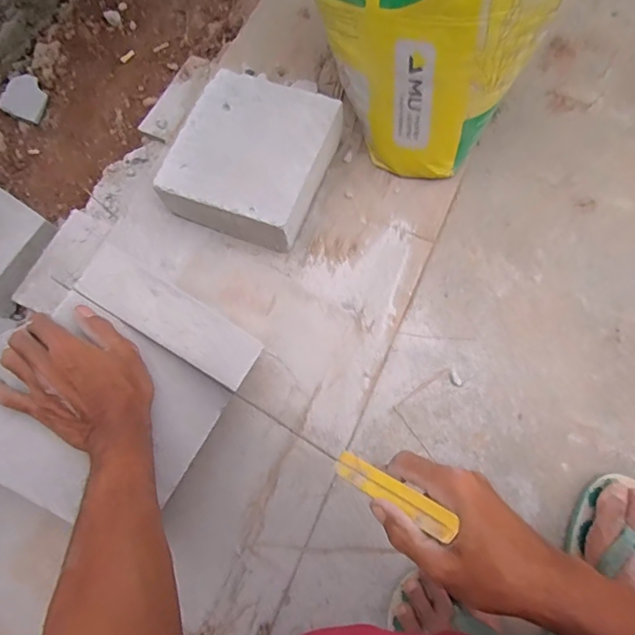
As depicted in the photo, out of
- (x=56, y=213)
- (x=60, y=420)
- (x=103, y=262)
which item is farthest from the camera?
(x=56, y=213)

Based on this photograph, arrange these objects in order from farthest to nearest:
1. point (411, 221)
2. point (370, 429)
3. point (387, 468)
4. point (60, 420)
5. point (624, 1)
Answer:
point (624, 1) > point (411, 221) > point (370, 429) > point (60, 420) > point (387, 468)

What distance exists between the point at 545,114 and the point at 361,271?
347 millimetres

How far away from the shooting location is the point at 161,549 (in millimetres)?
351

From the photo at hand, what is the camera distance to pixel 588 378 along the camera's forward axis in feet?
1.895

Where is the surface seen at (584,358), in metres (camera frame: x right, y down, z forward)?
(0.317, 0.048, 0.585)

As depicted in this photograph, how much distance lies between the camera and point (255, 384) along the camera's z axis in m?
0.576

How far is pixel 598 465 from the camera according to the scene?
1.790 feet

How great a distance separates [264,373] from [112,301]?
7.34 inches

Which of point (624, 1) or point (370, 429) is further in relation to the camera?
point (624, 1)

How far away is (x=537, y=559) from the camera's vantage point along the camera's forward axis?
33.1 cm

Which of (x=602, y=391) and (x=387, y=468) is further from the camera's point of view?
(x=602, y=391)

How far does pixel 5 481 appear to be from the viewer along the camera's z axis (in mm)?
439

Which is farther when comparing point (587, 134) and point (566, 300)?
point (587, 134)

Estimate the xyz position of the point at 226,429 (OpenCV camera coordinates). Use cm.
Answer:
(-10.3, 12.7, 55.9)

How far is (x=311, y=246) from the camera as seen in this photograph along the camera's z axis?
0.626 meters

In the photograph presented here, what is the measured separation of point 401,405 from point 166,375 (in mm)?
265

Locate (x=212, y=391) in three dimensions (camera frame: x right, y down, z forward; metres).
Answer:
(-0.108, 0.075, 0.506)

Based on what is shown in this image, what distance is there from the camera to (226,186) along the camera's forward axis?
1.884 ft

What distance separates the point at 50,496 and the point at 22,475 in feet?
0.103

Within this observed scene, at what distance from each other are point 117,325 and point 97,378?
0.215ft

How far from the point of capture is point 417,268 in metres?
0.618

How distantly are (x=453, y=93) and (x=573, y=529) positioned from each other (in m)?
0.487
